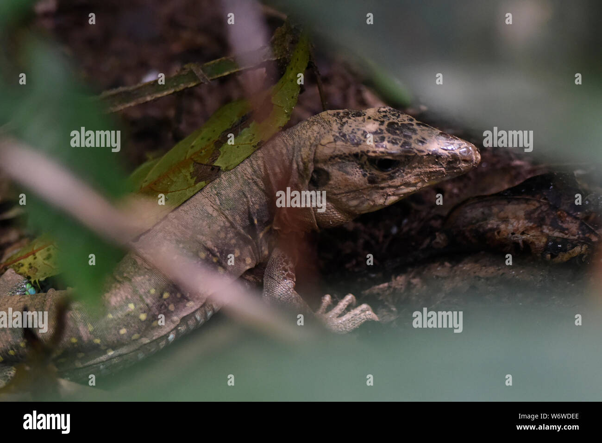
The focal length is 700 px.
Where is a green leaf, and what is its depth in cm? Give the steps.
Position in the image: (215, 138)
Opposite edges: (148, 214), (309, 55)
Size in pixels = sqrt((309 - 148)^2 + (214 - 55)^2) = 226 px
Physical size ≈ 5.7 cm
Distance = focal length * physical size / size in pixels = 700 * 5.7 / 226 = 17.7 cm
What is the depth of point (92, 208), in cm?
9.9
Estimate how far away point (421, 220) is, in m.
0.20
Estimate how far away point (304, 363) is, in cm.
14.4
